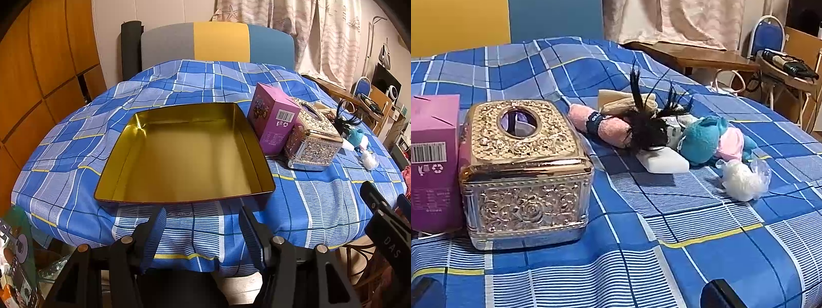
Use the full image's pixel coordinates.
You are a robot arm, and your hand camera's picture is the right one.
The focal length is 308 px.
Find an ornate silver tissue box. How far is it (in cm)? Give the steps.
Location: (525, 174)
Edge pixels: (459, 178), (593, 167)
Size in the image = √((593 − 459)² + (178 − 167)²) = 134 px
Actual size ≈ 11.8 cm
Distance = focal length × actual size ÷ size in the image = 308 × 11.8 ÷ 134 = 27.1 cm
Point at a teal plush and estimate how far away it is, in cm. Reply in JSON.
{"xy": [702, 140], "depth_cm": 42.8}
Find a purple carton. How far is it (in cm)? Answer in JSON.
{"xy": [431, 164], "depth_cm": 26.6}
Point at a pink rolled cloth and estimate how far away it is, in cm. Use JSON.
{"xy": [601, 126], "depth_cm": 49.8}
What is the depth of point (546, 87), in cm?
74.4
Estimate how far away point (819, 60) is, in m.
1.463
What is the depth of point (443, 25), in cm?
92.0
